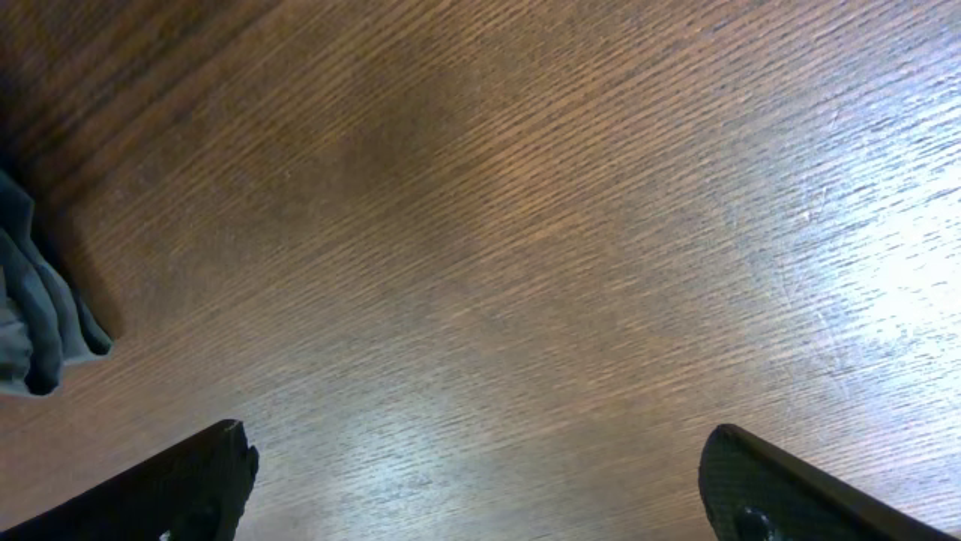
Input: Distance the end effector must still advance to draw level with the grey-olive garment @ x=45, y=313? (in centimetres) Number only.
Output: 11.8
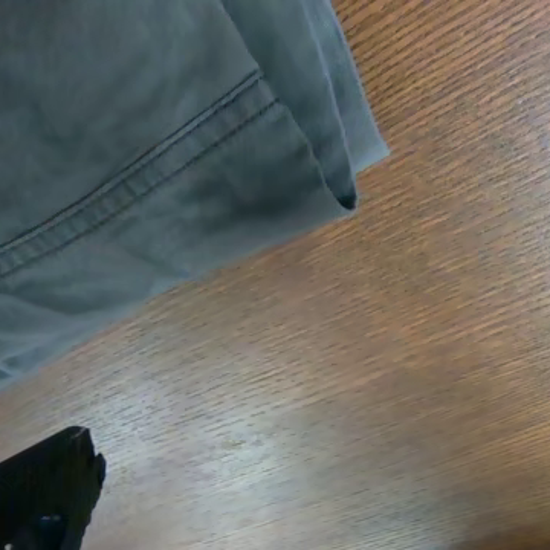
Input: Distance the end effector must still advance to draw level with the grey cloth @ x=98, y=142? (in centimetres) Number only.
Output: 8.1
